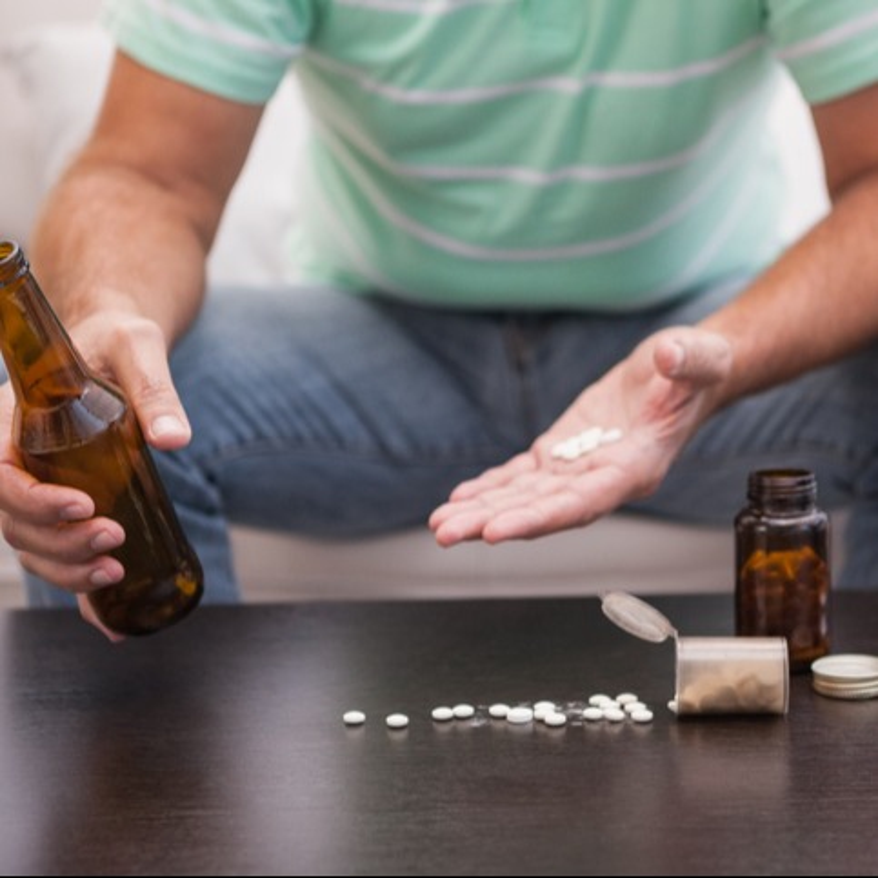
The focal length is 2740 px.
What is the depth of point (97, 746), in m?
1.150
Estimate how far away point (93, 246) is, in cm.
148.9
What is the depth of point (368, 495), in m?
1.613
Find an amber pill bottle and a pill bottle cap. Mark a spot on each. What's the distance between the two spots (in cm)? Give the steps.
Amber pill bottle: pixel (784, 564), depth ≈ 120.7 cm
Pill bottle cap: pixel (637, 617), depth ≈ 121.1 cm
Difference across the image ≈ 6.9 cm
Depth difference = 121.1 - 120.7 = 0.4 cm
Total distance = √(difference across the image² + depth difference²) = √(6.9² + 0.4²) = 6.9 cm
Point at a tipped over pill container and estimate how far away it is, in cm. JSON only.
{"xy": [711, 662], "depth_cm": 114.3}
